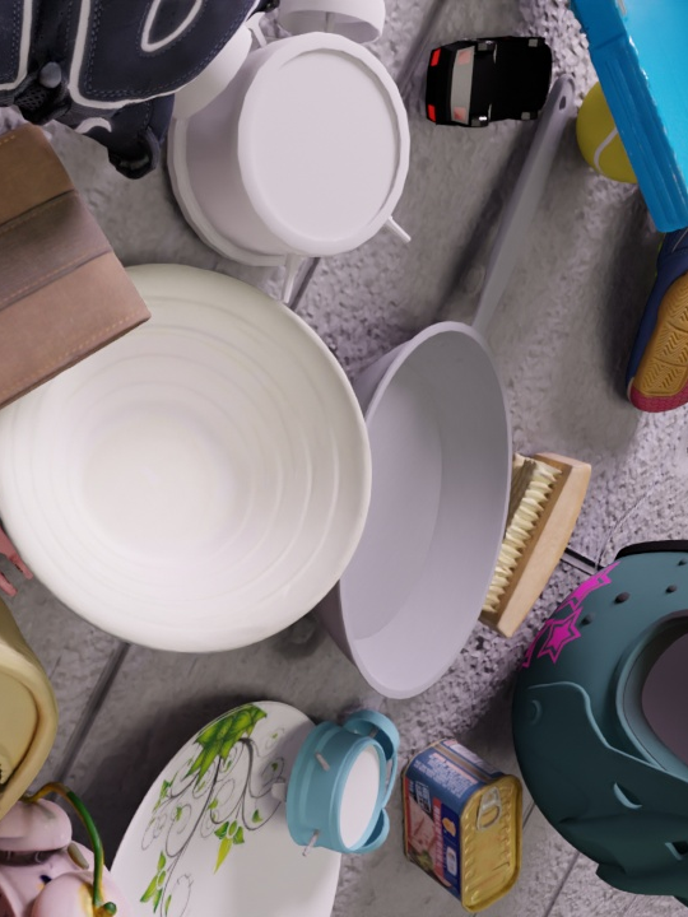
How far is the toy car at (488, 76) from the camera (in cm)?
60.6
